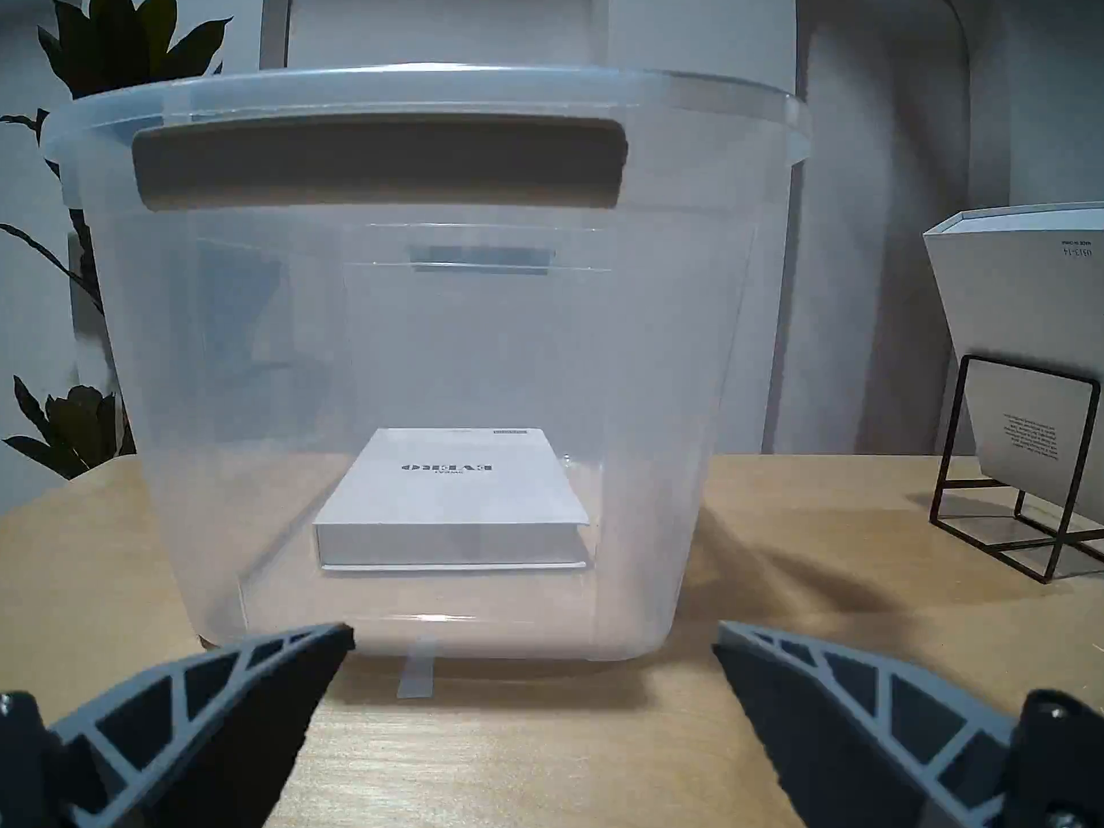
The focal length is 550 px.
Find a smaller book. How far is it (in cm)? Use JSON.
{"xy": [469, 500], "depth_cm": 22.2}
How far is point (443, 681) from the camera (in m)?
0.239
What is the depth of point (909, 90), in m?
1.470
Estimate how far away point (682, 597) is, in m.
0.315
